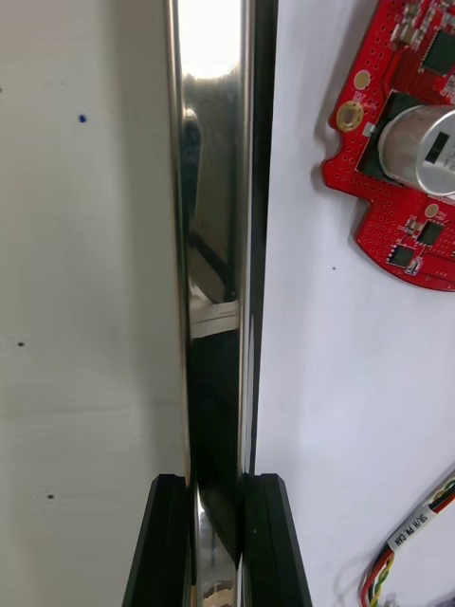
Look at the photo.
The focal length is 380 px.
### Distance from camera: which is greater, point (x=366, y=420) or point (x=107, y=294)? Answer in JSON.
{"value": "point (x=366, y=420)"}

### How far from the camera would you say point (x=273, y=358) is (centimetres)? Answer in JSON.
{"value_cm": 12.2}

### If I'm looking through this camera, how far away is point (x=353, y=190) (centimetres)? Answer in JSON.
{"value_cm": 10.3}

